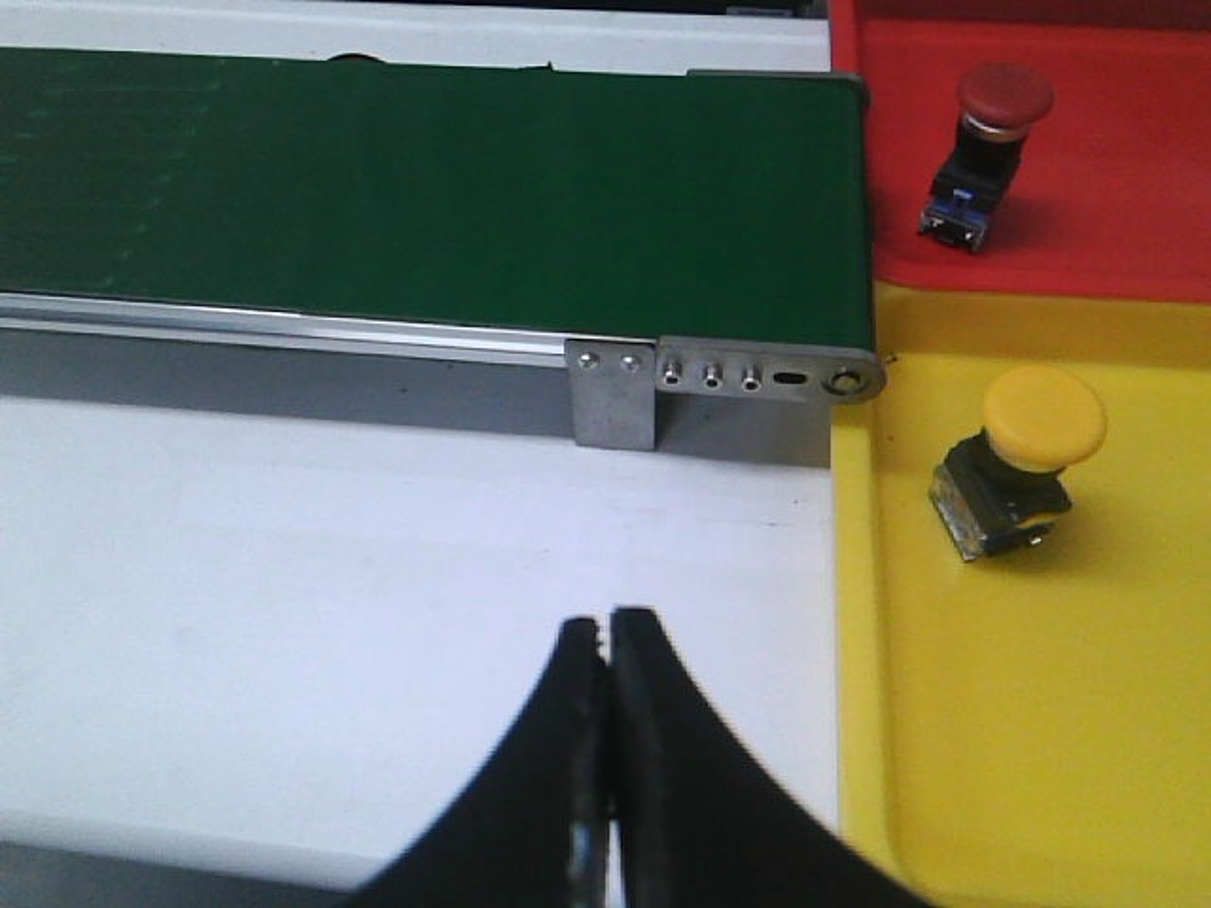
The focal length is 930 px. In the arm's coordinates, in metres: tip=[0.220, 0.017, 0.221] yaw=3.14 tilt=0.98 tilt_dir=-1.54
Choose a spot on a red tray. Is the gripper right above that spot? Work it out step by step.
Red tray: pixel (1104, 216)
Where the gripper would land: below the picture
Offset right in the picture ≈ 0.225 m
Offset up in the picture ≈ 0.300 m
Picture right, in the arm's axes = (cos(yaw), sin(yaw)) = (cos(3.14), sin(3.14)) = (-1.000, 0.002)
Picture up, in the arm's axes = (-sin(yaw), cos(yaw)) = (-0.002, -1.000)
Move = offset right · picture right + offset up · picture up = 0.225 · (-1.000, 0.002) + 0.300 · (-0.002, -1.000) = (-0.226, -0.300) m
Target = tip + move = (0.220, 0.017) + (-0.226, -0.300) = (-0.006, -0.283) m
Length of the move = √((-0.226)² + (-0.300)²) = 0.376 m
Lined up (within 0.02 m)? 0.376 ≥ 0.02, so no
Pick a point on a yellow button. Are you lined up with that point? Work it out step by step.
Yellow button: pixel (1045, 417)
Where the gripper would land: below the picture
Offset right in the picture ≈ 0.129 m
Offset up in the picture ≈ 0.133 m
Picture right, in the arm's axes = (cos(yaw), sin(yaw)) = (cos(3.14), sin(3.14)) = (-1.000, 0.002)
Picture up, in the arm's axes = (-sin(yaw), cos(yaw)) = (-0.002, -1.000)
Move = offset right · picture right + offset up · picture up = 0.129 · (-1.000, 0.002) + 0.133 · (-0.002, -1.000) = (-0.129, -0.133) m
Target = tip + move = (0.220, 0.017) + (-0.129, -0.133) = (0.091, -0.116) m
Length of the move = √((-0.129)² + (-0.133)²) = 0.185 m
Lined up (within 0.02 m)? 0.185 ≥ 0.02, so no
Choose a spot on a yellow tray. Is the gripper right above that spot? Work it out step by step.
Yellow tray: pixel (1028, 689)
Where the gripper would land: below the picture
Offset right in the picture ≈ 0.129 m
Offset up in the picture ≈ 0.072 m
Picture right, in the arm's axes = (cos(yaw), sin(yaw)) = (cos(3.14), sin(3.14)) = (-1.000, 0.002)
Picture up, in the arm's axes = (-sin(yaw), cos(yaw)) = (-0.002, -1.000)
Move = offset right · picture right + offset up · picture up = 0.129 · (-1.000, 0.002) + 0.072 · (-0.002, -1.000) = (-0.129, -0.072) m
Target = tip + move = (0.220, 0.017) + (-0.129, -0.072) = (0.091, -0.055) m
Length of the move = √((-0.129)² + (-0.072)²) = 0.148 m
Lined up (within 0.02 m)? 0.148 ≥ 0.02, so no
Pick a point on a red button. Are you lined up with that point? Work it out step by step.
Red button: pixel (1007, 95)
Where the gripper would land: below the picture
Offset right in the picture ≈ 0.157 m
Offset up in the picture ≈ 0.291 m
Picture right, in the arm's axes = (cos(yaw), sin(yaw)) = (cos(3.14), sin(3.14)) = (-1.000, 0.002)
Picture up, in the arm's axes = (-sin(yaw), cos(yaw)) = (-0.002, -1.000)
Move = offset right · picture right + offset up · picture up = 0.157 · (-1.000, 0.002) + 0.291 · (-0.002, -1.000) = (-0.158, -0.291) m
Target = tip + move = (0.220, 0.017) + (-0.158, -0.291) = (0.062, -0.274) m
Length of the move = √((-0.158)² + (-0.291)²) = 0.331 m
Lined up (within 0.02 m)? 0.331 ≥ 0.02, so no
